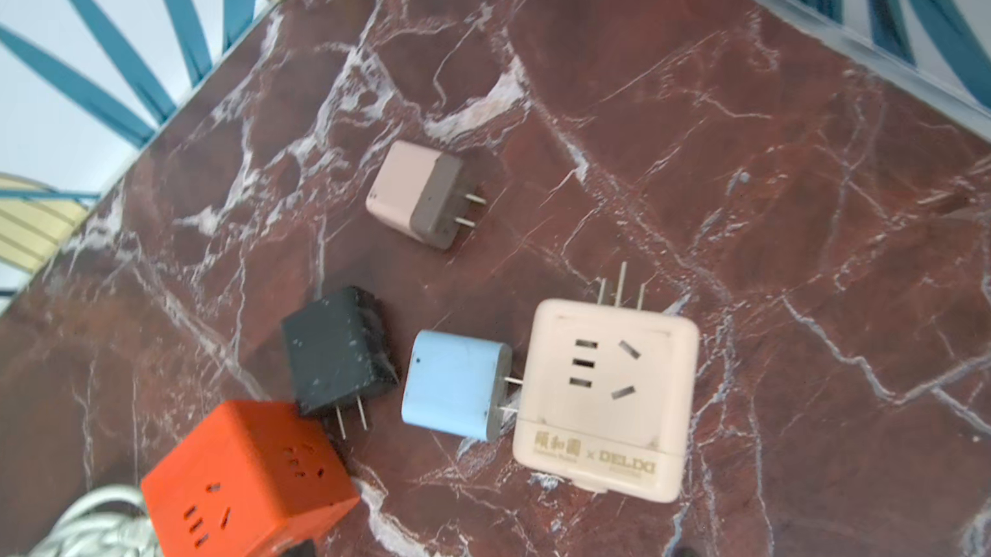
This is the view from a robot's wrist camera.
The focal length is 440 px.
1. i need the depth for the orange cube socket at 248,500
7.1 in.
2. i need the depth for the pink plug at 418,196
8.8 in.
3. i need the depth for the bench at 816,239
7.5 in.
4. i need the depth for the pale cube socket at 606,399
5.9 in.
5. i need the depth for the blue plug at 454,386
7.8 in.
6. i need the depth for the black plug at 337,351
8.6 in.
